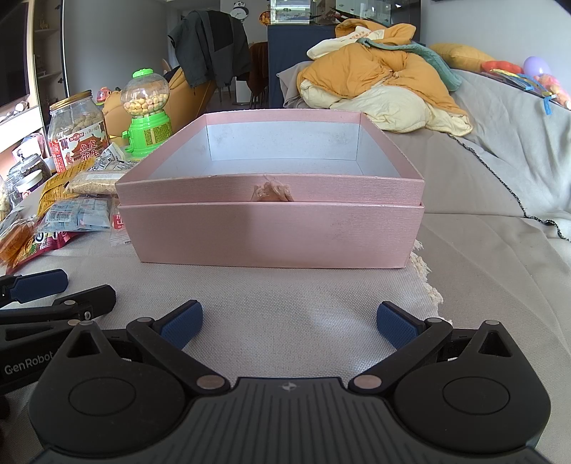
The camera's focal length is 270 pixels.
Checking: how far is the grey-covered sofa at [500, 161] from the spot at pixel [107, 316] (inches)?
Approx. 37.2 in.
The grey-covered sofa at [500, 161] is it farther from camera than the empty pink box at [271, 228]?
Yes.
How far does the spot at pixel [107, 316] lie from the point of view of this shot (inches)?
Approx. 5.1 in.
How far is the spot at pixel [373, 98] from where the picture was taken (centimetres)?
Approx. 73.7 cm.
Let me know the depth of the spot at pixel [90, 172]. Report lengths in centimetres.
Approx. 23.8 cm.
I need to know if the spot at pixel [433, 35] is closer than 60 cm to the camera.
No.
